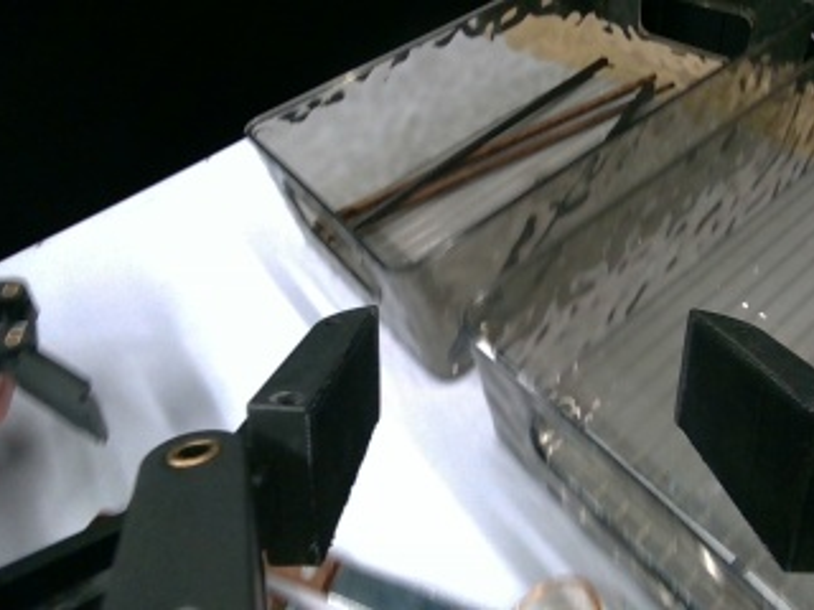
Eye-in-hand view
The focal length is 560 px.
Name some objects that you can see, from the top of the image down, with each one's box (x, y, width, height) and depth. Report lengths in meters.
clear plastic bin: [247, 0, 567, 376], 0.332 m
brown chopstick: [338, 74, 318, 150], 0.335 m

